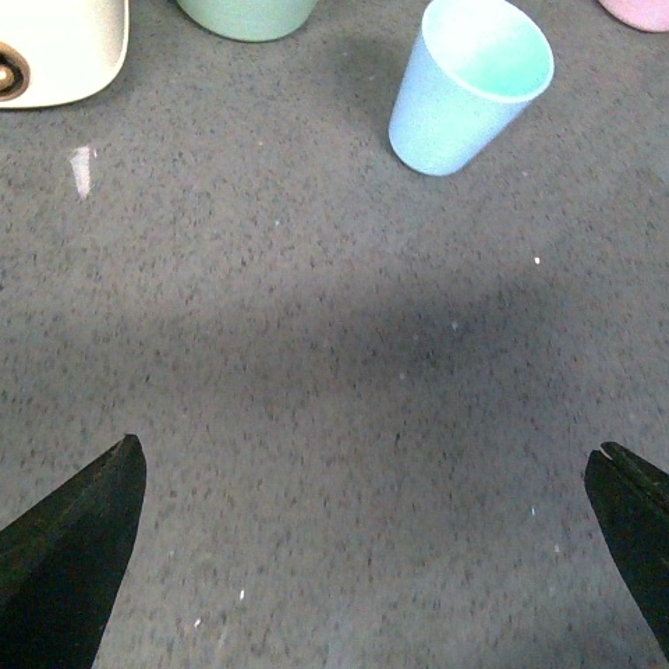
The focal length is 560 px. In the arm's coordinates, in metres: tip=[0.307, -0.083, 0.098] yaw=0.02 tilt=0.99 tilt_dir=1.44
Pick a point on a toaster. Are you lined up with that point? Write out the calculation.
Toaster: at (16, 55)
Where the gripper would land if lowered straight down: (238, 547)
Gap right in the picture ≈ -0.126 m
Gap up in the picture ≈ 0.206 m
Picture right, in the arm's axes = (cos(yaw), sin(yaw)) = (cos(0.02), sin(0.02)) = (1.000, 0.020)
Picture up, in the arm's axes = (-sin(yaw), cos(yaw)) = (-0.020, 1.000)
Move = gap right × picture right + gap up × picture up = -0.126 × (1.000, 0.020) + 0.206 × (-0.020, 1.000) = (-0.130, 0.203) m
New position = tip + move = (0.307, -0.083) + (-0.130, 0.203) = (0.177, 0.120) m
Length of the move = √((-0.130)² + 0.203²) = 0.241 m
Lined up (within 0.02 m)? 0.241 ≥ 0.02, so no
